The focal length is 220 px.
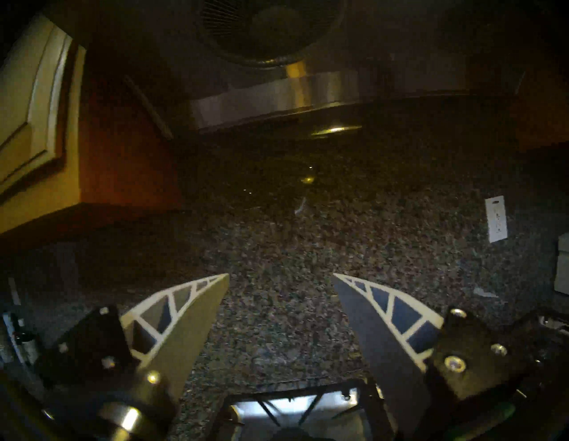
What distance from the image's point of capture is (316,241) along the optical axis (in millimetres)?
482

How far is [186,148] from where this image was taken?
0.490 metres

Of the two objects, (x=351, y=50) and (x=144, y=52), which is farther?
(x=351, y=50)

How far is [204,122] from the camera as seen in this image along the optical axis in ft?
1.427

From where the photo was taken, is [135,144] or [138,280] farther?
[138,280]

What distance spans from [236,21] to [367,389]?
0.664 metres

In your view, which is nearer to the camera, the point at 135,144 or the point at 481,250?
the point at 135,144

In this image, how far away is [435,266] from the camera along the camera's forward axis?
0.469 m

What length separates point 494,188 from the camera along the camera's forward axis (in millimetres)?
456

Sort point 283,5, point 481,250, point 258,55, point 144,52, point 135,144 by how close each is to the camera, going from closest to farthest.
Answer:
point 283,5
point 144,52
point 258,55
point 135,144
point 481,250

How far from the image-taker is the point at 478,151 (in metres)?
0.456

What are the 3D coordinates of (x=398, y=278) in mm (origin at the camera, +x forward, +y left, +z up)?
(474, -271, -136)

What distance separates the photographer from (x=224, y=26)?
0.249m

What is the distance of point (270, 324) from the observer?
0.490m

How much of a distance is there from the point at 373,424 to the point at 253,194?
1.634 feet

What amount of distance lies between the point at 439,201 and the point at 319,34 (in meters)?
0.428

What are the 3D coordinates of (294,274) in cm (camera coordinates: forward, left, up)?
(48.6, -3.0, -12.7)

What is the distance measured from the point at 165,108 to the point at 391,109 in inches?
19.37

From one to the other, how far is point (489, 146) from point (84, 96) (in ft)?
2.702

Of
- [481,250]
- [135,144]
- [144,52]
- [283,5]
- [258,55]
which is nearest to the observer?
[283,5]

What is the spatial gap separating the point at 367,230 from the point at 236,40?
1.413 ft

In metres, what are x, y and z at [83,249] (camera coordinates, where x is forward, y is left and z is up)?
(0.514, 0.543, -0.083)

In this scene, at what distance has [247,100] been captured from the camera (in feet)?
1.370
